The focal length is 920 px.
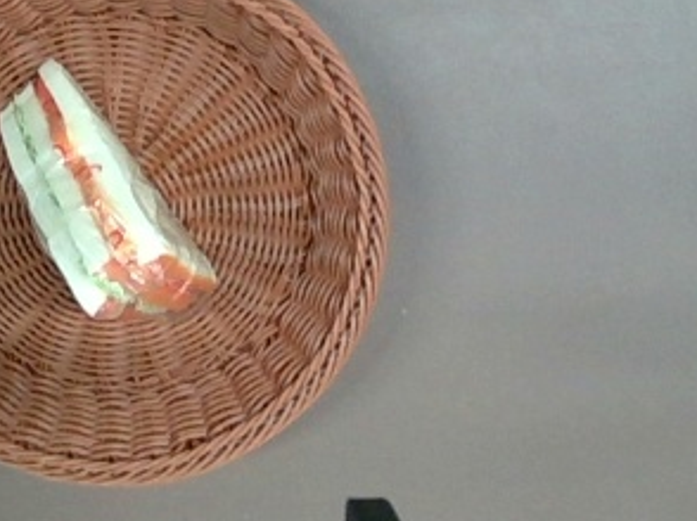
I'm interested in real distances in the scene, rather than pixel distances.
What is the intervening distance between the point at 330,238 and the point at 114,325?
0.442 feet

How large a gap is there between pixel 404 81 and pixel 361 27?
0.130ft

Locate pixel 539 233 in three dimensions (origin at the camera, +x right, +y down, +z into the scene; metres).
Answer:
(0.109, -0.017, 0.557)

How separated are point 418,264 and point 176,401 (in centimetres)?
16.2

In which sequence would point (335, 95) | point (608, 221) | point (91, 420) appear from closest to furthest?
point (335, 95) → point (91, 420) → point (608, 221)

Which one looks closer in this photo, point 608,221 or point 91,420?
point 91,420

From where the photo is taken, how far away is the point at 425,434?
1.877 feet

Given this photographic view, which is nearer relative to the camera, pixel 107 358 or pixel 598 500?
pixel 107 358

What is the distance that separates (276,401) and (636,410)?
0.741ft

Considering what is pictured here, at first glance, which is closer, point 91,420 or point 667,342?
point 91,420

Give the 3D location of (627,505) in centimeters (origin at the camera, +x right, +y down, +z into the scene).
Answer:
(16.5, 14.7, 59.6)

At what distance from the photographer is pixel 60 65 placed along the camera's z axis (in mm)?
474

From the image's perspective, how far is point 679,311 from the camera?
0.576 meters

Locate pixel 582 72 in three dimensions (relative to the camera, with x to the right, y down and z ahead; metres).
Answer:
(0.131, -0.108, 0.542)

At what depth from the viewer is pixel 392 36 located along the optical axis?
0.524 m

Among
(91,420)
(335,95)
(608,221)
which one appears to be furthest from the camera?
(608,221)

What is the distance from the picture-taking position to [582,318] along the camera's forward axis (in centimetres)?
57.0

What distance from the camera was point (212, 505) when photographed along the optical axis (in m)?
0.564

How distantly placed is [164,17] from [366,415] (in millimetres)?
262

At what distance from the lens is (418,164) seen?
1.772 ft

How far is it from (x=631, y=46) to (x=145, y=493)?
1.272ft

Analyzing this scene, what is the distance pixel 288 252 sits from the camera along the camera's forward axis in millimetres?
528

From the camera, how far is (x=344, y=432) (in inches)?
22.26
